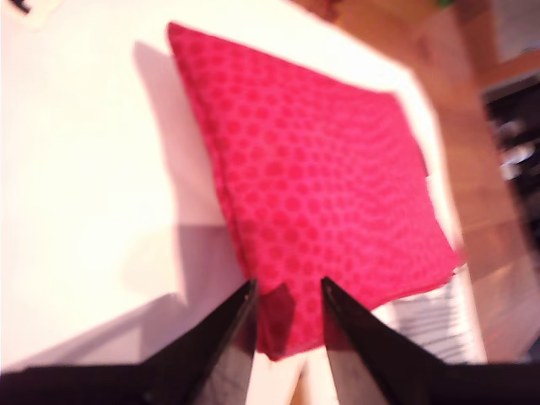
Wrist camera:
**closest to cam between the spot at pixel column 213, row 42 and the spot at pixel column 265, row 304? Reply in plain English.**
The spot at pixel column 265, row 304 is nearer.

**Work out how far the spot at pixel column 3, row 255 is from the spot at pixel column 418, row 348. Reply in plain English.**
Roughly 12.1 cm.

**What's the depth to the spot at pixel column 3, row 255? Reply in plain English.**
11.7 cm from the camera.

**What's the depth of the spot at pixel column 197, row 61 in this frame? Reply in plain English.**
15.9 cm from the camera.

**How far apart, point to point, are the spot at pixel column 300, row 316 and the spot at pixel column 213, row 42? Reply in plain English.**
It comes to 12.0 cm.

**Out of the spot at pixel column 433, row 259 and the spot at pixel column 418, row 348, which one is the farther away? Reply in plain English.**
It would be the spot at pixel column 433, row 259.

